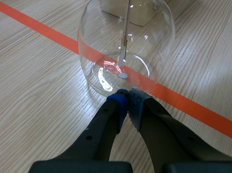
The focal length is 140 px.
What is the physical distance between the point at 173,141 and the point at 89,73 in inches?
5.43

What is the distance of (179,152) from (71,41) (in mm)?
210

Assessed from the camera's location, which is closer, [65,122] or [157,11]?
[65,122]

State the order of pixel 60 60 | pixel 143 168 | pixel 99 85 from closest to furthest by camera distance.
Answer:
pixel 143 168
pixel 99 85
pixel 60 60

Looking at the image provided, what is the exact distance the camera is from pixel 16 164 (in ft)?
0.427

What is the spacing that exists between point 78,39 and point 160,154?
19.8cm

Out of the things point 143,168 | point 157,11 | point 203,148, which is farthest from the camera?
point 157,11

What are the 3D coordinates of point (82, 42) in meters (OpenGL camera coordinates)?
(-0.053, 0.072, -0.215)

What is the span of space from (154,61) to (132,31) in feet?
0.231

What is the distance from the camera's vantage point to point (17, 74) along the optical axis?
182mm

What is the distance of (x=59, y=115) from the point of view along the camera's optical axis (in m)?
0.155

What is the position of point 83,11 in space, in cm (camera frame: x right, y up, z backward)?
(-6.2, 14.6, -26.1)

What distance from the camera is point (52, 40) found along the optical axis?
0.715 feet

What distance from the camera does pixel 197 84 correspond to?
183mm

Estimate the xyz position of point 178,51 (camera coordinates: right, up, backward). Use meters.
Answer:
(0.092, 0.057, -0.214)

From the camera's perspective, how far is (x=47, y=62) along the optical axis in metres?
0.193

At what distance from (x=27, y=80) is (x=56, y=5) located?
0.175 metres

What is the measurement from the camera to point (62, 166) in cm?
4.3

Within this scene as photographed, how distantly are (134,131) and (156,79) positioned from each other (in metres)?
0.074

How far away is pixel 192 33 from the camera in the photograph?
0.238 meters

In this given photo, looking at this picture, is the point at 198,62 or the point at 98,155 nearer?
the point at 98,155

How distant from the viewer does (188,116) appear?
6.26 inches
